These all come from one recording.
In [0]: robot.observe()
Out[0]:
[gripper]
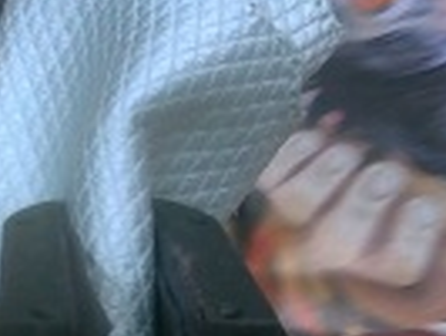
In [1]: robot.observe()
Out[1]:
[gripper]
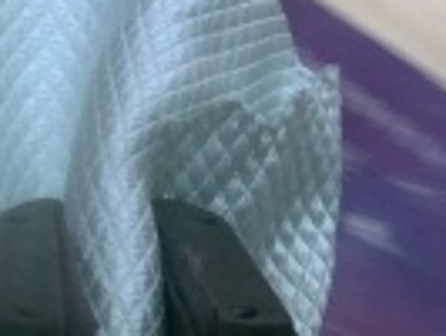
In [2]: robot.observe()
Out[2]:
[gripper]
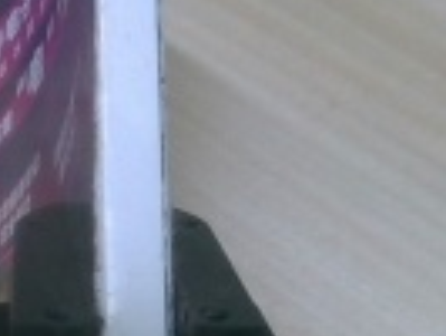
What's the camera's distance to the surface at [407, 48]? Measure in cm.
The depth is 25.0 cm.
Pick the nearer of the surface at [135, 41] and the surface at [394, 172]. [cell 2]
The surface at [135, 41] is closest.
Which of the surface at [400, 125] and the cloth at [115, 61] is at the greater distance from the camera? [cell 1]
The surface at [400, 125].
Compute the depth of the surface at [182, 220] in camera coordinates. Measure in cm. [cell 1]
9.1 cm, roughly.
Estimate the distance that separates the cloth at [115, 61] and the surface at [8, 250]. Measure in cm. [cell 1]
Approximately 2.9 cm.
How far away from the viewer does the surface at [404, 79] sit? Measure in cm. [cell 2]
That's 24.6 cm.
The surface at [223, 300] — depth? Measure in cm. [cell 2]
The camera is 8.3 cm from the surface at [223, 300].
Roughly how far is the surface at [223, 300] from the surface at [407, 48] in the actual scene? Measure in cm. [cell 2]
Estimated: 18.3 cm.
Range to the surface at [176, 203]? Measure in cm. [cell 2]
It's 23.2 cm away.
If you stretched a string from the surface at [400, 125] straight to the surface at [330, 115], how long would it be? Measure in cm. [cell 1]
About 4.6 cm, straight-line.
